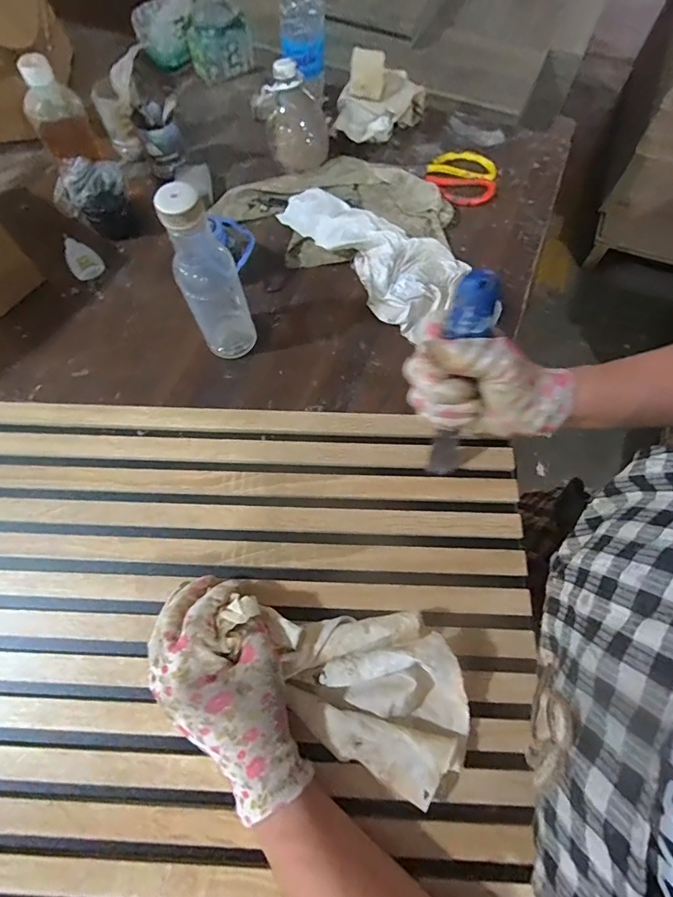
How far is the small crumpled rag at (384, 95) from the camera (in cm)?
67.5
